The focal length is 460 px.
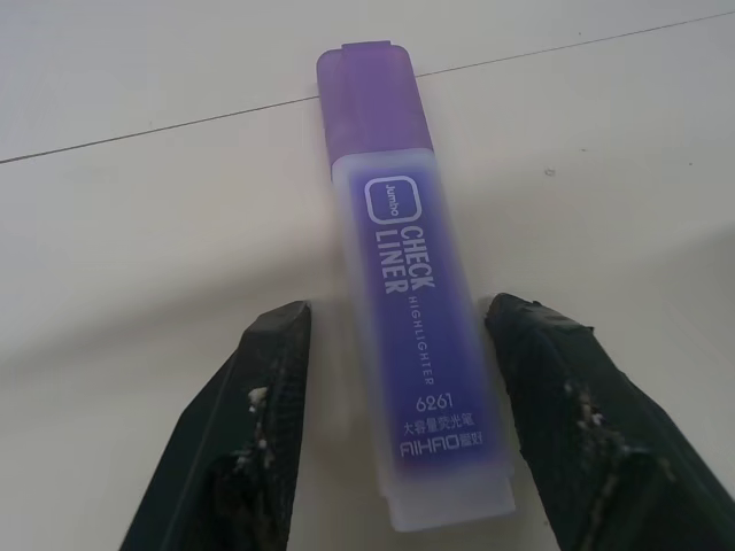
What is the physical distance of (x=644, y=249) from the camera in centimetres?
11.8

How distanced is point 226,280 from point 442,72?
0.299 feet

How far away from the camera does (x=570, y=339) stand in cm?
7.9

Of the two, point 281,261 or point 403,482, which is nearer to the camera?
point 403,482

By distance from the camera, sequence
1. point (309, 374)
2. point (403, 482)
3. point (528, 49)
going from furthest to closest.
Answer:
point (528, 49)
point (309, 374)
point (403, 482)

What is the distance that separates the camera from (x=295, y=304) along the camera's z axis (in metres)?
0.10

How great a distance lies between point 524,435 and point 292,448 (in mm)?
44

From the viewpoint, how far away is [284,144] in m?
0.13

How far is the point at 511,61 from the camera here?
0.14m

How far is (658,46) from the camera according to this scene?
5.88 inches

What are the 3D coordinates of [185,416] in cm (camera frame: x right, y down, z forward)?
(-2.7, 2.0, 6.8)

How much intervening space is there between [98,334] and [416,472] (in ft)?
0.26

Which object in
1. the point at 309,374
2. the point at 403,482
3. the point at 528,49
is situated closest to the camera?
the point at 403,482

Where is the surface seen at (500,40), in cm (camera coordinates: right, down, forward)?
(4.4, -7.9, 14.6)

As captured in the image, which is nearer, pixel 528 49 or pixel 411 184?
pixel 411 184

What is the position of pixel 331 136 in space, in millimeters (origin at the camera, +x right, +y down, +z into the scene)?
(-8, -35, 109)

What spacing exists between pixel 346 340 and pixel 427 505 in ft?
0.13

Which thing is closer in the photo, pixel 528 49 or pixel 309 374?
pixel 309 374

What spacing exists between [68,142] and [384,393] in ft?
0.38

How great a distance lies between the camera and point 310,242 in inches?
4.58

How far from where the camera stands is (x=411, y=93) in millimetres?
110

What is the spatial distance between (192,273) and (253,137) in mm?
44

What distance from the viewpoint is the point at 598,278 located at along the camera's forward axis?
0.375 ft
